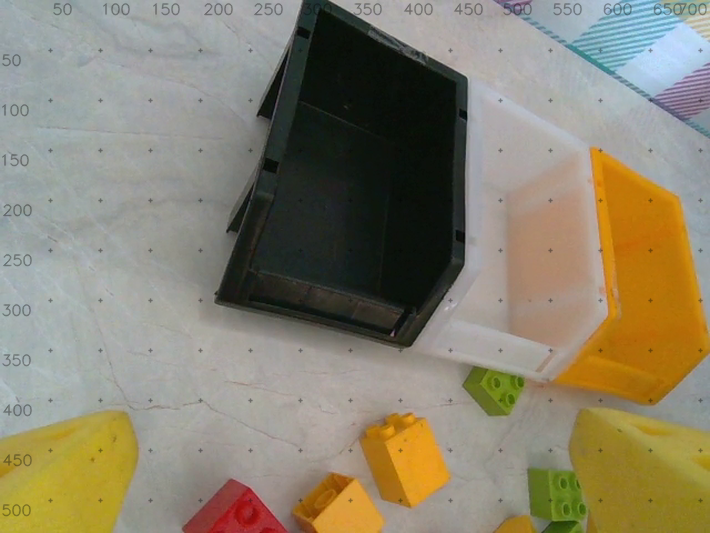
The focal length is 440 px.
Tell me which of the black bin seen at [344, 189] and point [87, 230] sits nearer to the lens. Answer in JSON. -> {"value": "point [87, 230]"}
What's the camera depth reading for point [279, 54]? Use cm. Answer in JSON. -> {"value_cm": 32.8}
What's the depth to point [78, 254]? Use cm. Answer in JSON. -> {"value_cm": 22.7}
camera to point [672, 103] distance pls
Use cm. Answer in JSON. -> {"value_cm": 64.2}
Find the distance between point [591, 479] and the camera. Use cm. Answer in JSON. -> {"value_cm": 8.6}
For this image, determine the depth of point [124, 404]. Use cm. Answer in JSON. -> {"value_cm": 21.7}
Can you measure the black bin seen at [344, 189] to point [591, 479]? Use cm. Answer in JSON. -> {"value_cm": 25.4}
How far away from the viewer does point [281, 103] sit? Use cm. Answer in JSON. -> {"value_cm": 21.8}
